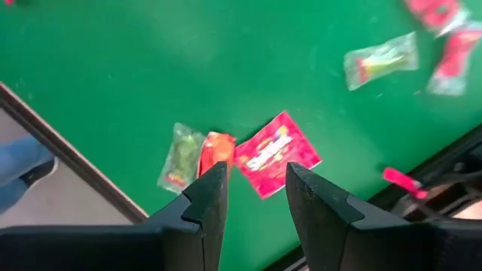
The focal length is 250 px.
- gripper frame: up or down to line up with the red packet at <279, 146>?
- Down
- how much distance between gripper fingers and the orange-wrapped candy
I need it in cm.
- 16.7 cm
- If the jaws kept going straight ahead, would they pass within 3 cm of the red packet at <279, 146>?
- No
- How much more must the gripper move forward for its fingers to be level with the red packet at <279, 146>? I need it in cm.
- 16.2 cm
